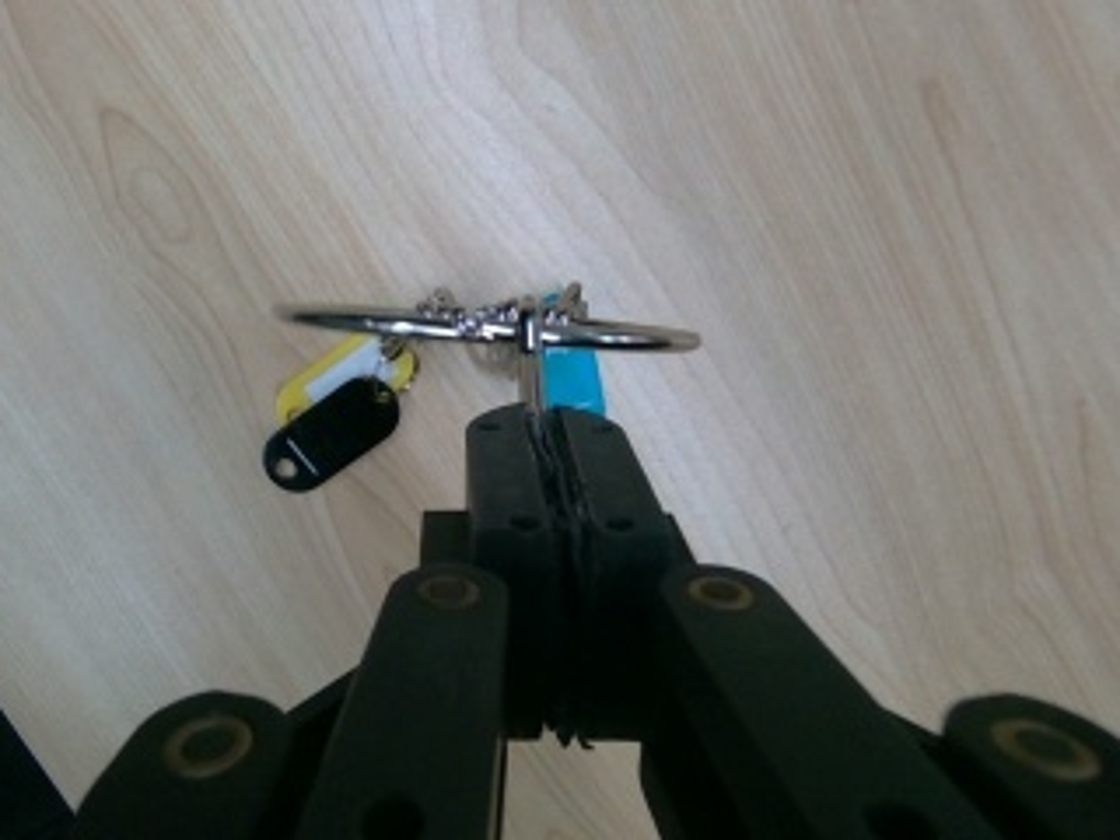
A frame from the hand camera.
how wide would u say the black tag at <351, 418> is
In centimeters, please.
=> about 2.0 centimeters
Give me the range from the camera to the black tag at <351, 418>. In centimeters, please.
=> about 23.4 centimeters
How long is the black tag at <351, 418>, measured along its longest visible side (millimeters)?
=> about 46 millimeters
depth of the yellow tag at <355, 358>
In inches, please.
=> about 9.2 inches
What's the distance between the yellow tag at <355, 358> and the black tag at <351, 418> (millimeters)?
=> about 18 millimeters
